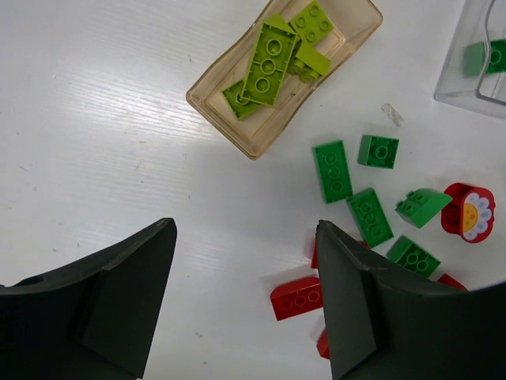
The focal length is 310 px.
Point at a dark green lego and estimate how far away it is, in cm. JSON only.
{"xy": [422, 205], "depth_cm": 32.7}
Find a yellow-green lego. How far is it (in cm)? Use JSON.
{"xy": [277, 41], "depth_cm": 25.9}
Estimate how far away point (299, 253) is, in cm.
36.0
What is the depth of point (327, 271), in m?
0.117
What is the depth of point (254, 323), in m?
0.375
